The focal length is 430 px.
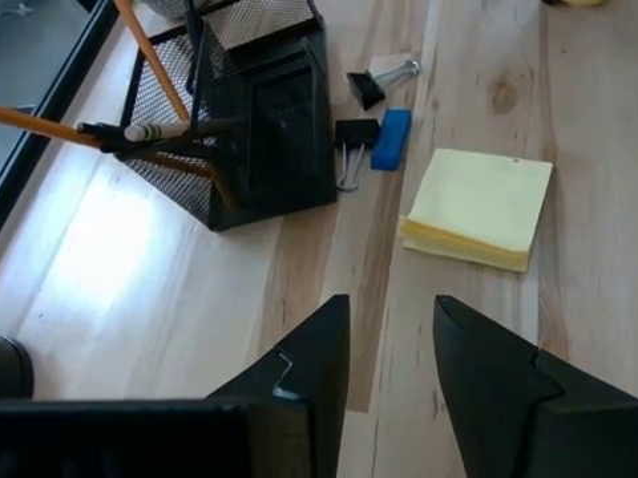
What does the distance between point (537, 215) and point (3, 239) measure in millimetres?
484

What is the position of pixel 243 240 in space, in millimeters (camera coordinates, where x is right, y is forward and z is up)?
(-55, 331, -1)

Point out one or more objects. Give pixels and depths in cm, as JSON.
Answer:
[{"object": "blue block", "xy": [390, 137], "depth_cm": 31.1}]

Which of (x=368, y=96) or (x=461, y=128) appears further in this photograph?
(x=368, y=96)

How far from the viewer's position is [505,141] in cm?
28.1

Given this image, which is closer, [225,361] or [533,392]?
[533,392]

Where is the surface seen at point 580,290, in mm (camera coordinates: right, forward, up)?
(143, 222, -28)

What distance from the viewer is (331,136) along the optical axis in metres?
0.33

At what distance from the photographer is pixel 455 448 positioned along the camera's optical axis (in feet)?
0.70

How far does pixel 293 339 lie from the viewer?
0.258 feet

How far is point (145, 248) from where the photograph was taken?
368mm

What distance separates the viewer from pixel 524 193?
0.840ft

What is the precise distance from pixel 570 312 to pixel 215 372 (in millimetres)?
221

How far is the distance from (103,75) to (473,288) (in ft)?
1.61

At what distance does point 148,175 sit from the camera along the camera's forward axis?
0.912ft

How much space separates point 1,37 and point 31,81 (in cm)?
77.2

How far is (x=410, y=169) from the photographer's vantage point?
0.988 feet

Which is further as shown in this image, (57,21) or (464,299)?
(57,21)
